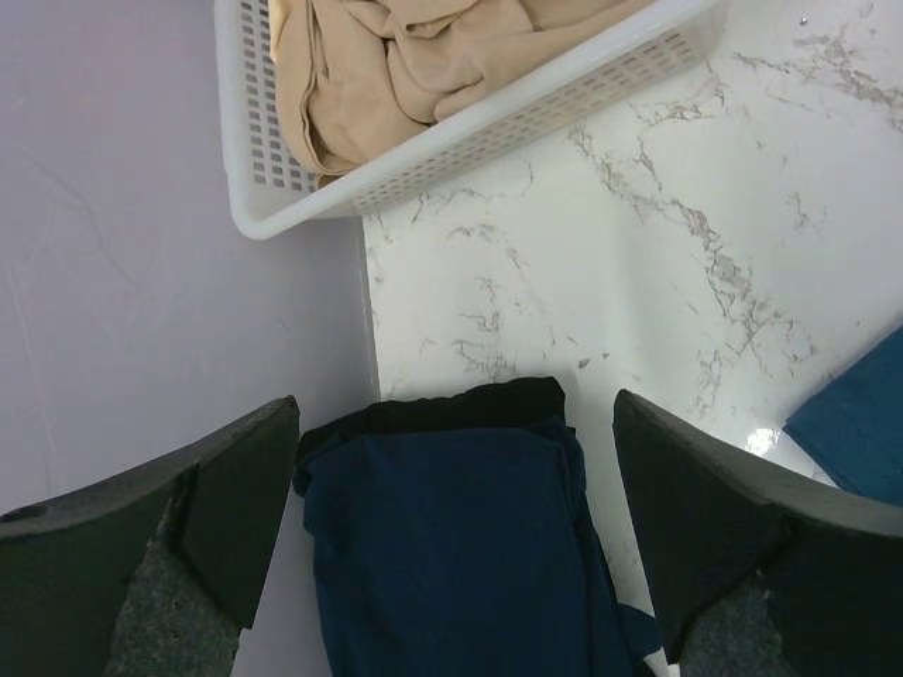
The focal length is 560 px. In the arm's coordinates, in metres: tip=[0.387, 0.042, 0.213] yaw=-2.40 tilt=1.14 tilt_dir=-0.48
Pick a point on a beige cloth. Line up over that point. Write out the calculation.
Beige cloth: pixel (371, 71)
Spot straight below the gripper: (671, 413)
Offset right in the picture ≈ -0.142 m
Offset up in the picture ≈ 0.215 m
Picture right, in the arm's axes = (cos(yaw), sin(yaw)) = (cos(-2.40), sin(-2.40)) = (-0.737, -0.675)
Picture up, in the arm's axes = (-sin(yaw), cos(yaw)) = (0.675, -0.737)
Move = offset right × picture right + offset up × picture up = -0.142 × (-0.737, -0.675) + 0.215 × (0.675, -0.737) = (0.250, -0.063) m
Target = tip + move = (0.387, 0.042) + (0.250, -0.063) = (0.637, -0.021) m
Distance to move = √(0.250² + (-0.063)²) = 0.258 m
Lined up before the move (within 0.02 m)? 0.258 ≥ 0.02, so no
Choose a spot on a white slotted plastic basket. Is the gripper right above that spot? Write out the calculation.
White slotted plastic basket: pixel (271, 169)
Spot straight below the gripper: (671, 413)
Offset right in the picture ≈ -0.248 m
Offset up in the picture ≈ 0.180 m
Picture right, in the arm's axes = (cos(yaw), sin(yaw)) = (cos(-2.40), sin(-2.40)) = (-0.737, -0.675)
Picture up, in the arm's axes = (-sin(yaw), cos(yaw)) = (0.675, -0.737)
Move = offset right × picture right + offset up × picture up = -0.248 × (-0.737, -0.675) + 0.180 × (0.675, -0.737) = (0.304, 0.035) m
Target = tip + move = (0.387, 0.042) + (0.304, 0.035) = (0.691, 0.077) m
Distance to move = √(0.304² + 0.035²) = 0.306 m
Lined up (within 0.02 m)? 0.306 ≥ 0.02, so no
